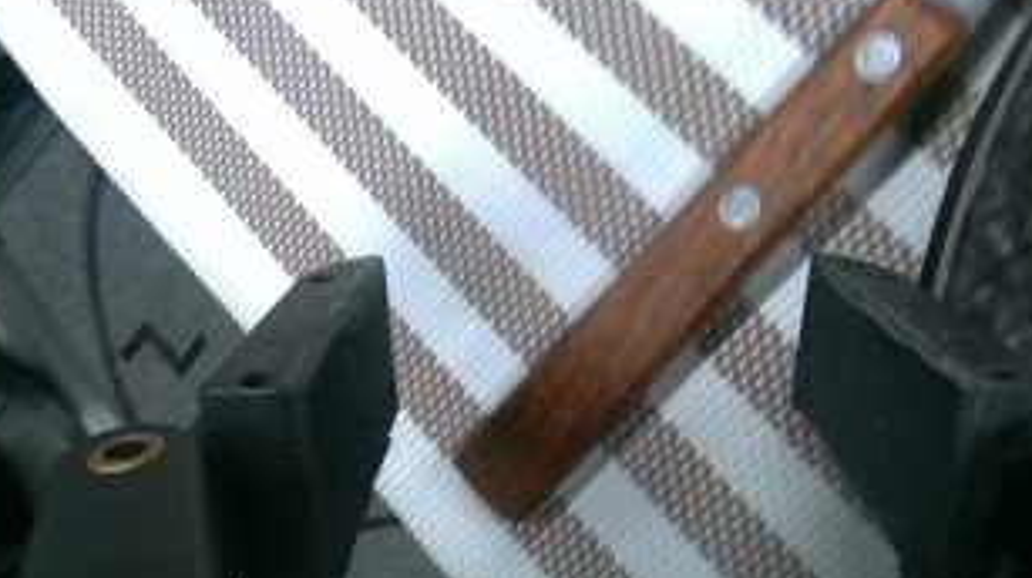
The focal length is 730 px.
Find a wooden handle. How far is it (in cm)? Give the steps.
Location: (670, 294)
Opposite edges: (481, 494), (938, 6)
Size in the image = sqrt((938 - 481)^2 + (494 - 6)^2) = 669 px
Physical size: about 10.0 cm
Depth = focal length * physical size / size in the image = 730 * 10.0 / 669 = 10.9 cm
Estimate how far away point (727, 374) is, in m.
0.118
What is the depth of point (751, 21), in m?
0.118
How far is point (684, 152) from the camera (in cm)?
12.0
